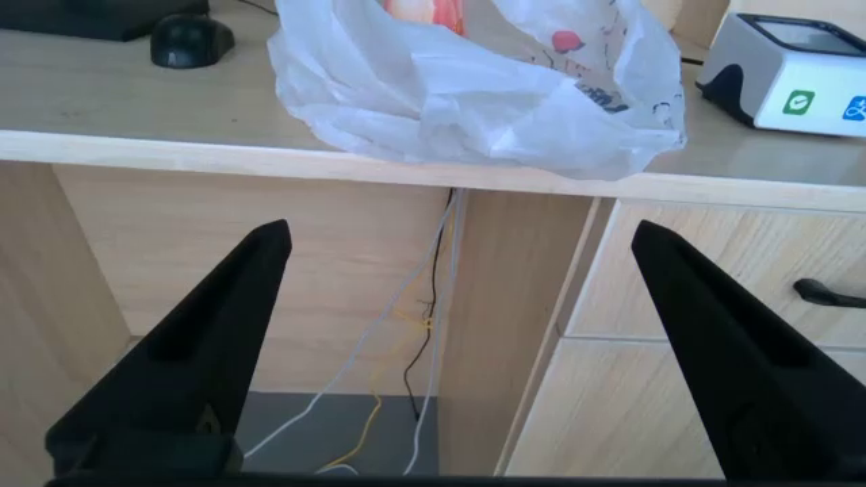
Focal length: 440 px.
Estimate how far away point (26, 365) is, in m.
0.765
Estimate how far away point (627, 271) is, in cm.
33.0
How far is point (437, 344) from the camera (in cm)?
101.5
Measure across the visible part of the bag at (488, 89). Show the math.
Actual size ≈ 28.6 cm
Edge pixels: (276, 89), (681, 89)
Apparent size = 681 − 276 = 405 px
